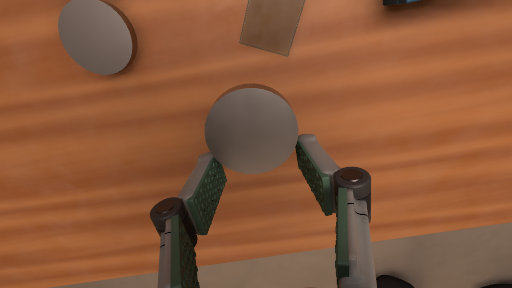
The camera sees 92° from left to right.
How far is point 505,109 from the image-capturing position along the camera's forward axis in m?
0.299

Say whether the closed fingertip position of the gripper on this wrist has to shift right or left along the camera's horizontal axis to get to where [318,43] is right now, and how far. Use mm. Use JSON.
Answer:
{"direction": "right", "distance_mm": 65}

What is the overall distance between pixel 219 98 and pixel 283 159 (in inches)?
2.13

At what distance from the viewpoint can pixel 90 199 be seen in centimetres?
35.9

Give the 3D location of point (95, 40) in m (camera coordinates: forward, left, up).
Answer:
(0.251, 0.163, 0.105)

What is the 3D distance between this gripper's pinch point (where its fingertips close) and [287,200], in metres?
0.219

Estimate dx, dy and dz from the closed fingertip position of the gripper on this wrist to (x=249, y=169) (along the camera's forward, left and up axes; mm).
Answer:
(0, 6, -2)

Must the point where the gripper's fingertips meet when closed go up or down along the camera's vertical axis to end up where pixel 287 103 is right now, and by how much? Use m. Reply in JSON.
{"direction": "up", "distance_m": 0.037}

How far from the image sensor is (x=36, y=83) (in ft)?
0.928

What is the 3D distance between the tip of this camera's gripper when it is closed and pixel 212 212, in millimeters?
40

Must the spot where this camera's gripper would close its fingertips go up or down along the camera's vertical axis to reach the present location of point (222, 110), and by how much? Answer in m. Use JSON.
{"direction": "up", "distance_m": 0.034}

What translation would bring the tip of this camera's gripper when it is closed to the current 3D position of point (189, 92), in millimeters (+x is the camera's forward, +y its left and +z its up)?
(131, 80, 75)

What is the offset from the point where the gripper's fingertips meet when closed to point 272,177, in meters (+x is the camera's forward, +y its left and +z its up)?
(0.185, -0.021, -0.032)

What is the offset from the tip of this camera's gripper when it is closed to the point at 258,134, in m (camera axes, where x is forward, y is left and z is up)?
(-0.011, 0.001, 0.020)

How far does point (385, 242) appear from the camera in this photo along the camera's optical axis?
149.8cm

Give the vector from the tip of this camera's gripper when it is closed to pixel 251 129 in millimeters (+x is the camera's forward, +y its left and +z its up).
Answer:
(-12, 5, 23)

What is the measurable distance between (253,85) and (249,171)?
0.054 meters

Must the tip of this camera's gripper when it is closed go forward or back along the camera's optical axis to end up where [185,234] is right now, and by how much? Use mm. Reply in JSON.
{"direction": "back", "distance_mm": 47}

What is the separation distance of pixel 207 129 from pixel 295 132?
52 mm

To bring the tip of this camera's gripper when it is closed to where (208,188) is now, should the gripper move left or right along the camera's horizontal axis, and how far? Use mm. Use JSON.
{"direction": "left", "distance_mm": 29}
